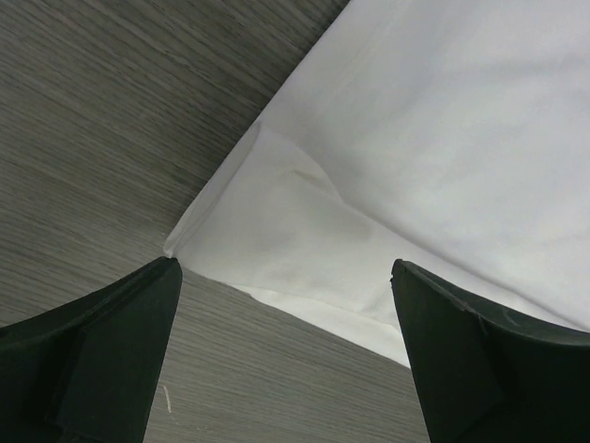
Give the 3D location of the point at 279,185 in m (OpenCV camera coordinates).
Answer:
(-0.007, -0.016, 0.168)

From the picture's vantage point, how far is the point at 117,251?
168 mm

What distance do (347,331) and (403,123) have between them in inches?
4.85

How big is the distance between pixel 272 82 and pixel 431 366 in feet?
0.390

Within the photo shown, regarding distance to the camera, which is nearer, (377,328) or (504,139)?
(504,139)

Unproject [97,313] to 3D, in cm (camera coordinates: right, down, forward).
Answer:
(-4.8, 2.3, 8.9)

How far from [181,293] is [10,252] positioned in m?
0.075

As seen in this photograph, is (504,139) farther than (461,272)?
No

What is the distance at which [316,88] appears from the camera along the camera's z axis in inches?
6.01

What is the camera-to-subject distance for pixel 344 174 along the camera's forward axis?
6.79 inches

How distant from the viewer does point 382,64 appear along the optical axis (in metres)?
0.154

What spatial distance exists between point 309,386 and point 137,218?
0.152 meters

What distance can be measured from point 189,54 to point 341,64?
6.0 centimetres

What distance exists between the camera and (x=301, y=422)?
0.250 meters

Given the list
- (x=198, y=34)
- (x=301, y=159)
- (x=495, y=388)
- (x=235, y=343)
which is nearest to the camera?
(x=495, y=388)

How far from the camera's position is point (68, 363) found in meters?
0.075

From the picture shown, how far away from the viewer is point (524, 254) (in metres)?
0.217

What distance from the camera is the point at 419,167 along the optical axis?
178 millimetres

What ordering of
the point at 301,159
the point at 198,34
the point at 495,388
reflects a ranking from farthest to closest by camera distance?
1. the point at 301,159
2. the point at 198,34
3. the point at 495,388

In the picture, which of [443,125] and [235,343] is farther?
[235,343]

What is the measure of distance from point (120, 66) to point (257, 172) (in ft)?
0.217

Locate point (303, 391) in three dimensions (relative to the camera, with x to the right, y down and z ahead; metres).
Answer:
(0.005, 0.110, 0.237)

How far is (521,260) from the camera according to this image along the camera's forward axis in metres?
0.219
